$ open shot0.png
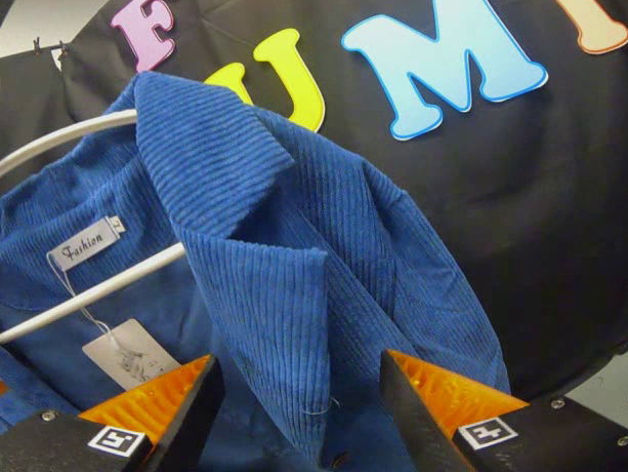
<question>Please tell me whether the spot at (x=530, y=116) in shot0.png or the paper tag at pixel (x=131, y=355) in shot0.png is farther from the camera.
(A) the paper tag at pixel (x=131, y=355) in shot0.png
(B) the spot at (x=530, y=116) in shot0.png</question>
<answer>B</answer>
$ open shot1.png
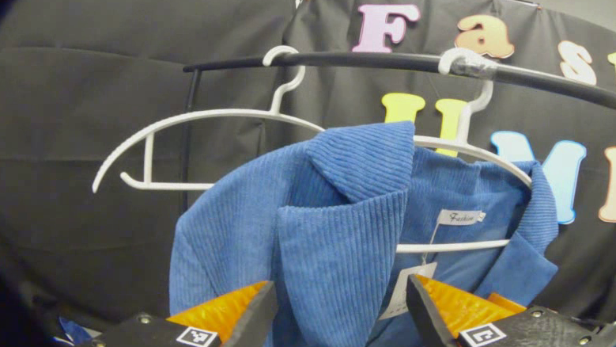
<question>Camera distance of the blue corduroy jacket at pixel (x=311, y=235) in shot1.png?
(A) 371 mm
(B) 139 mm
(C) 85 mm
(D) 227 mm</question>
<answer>B</answer>
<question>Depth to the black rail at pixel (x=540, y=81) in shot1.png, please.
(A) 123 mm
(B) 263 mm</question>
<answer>A</answer>
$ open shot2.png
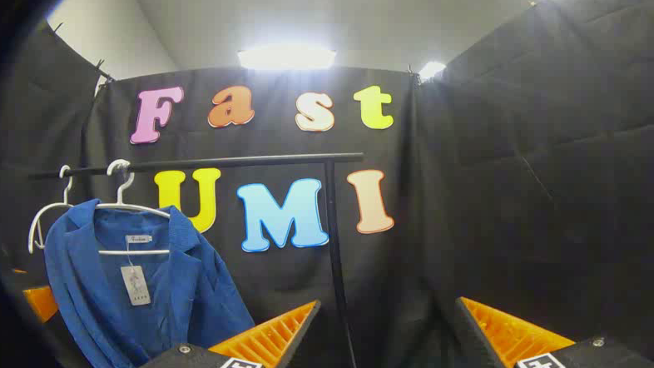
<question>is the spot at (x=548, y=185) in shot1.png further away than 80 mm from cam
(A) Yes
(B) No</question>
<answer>A</answer>
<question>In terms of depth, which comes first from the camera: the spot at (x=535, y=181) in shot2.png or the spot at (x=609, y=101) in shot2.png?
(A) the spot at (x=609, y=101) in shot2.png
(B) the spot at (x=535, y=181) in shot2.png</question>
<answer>A</answer>
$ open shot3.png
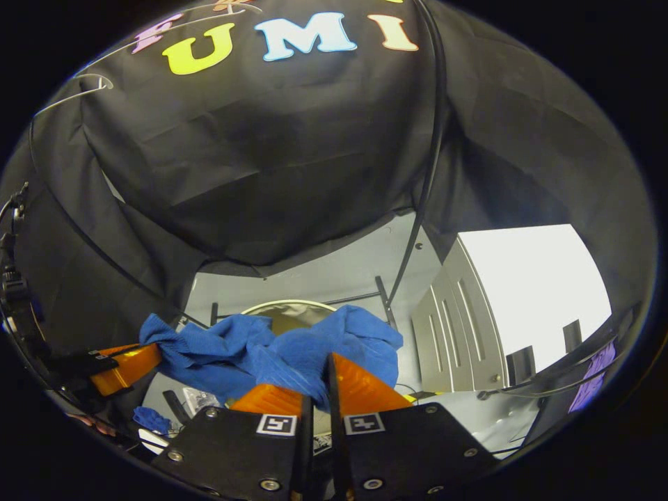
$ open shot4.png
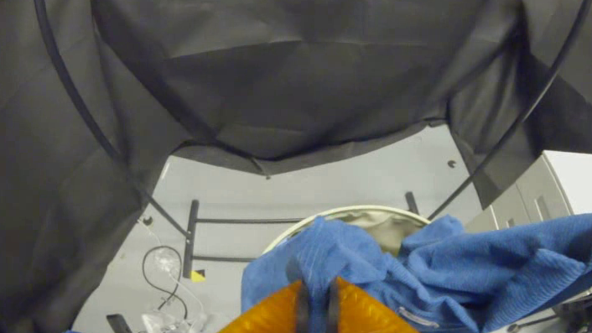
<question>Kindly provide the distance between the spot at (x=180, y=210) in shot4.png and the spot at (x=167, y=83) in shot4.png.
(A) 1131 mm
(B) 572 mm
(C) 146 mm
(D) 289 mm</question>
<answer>B</answer>
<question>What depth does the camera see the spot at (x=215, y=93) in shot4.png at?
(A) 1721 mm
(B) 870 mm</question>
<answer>B</answer>
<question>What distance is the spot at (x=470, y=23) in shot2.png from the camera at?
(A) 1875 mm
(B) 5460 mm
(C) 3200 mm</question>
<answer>A</answer>
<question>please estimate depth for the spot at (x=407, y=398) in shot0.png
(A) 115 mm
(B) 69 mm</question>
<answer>A</answer>
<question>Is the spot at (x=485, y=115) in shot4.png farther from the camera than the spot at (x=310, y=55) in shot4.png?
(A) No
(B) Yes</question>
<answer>B</answer>
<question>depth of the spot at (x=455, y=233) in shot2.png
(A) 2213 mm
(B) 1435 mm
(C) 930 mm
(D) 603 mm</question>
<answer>C</answer>
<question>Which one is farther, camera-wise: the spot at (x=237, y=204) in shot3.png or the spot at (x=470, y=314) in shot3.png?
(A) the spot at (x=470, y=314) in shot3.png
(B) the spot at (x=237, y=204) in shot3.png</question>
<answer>B</answer>
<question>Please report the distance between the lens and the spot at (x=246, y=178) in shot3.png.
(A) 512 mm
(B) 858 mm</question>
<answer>B</answer>
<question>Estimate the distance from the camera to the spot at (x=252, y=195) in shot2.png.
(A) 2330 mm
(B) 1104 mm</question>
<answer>B</answer>
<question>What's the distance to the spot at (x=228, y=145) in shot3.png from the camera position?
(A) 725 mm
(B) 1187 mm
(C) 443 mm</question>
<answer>A</answer>
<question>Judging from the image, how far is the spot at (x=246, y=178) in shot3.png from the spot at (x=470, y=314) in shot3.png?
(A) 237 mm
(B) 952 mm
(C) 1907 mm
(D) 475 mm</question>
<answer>B</answer>
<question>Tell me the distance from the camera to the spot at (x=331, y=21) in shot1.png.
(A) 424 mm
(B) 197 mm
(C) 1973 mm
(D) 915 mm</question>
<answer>D</answer>
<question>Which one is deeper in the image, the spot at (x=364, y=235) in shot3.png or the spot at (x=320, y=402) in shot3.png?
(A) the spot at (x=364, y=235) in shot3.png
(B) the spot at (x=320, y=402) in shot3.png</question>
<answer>A</answer>
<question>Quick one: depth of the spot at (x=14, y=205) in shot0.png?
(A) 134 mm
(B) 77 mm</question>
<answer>A</answer>
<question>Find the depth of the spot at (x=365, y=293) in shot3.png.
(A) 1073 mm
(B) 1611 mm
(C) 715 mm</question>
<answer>A</answer>
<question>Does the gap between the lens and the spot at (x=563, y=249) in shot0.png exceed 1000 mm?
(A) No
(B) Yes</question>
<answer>A</answer>
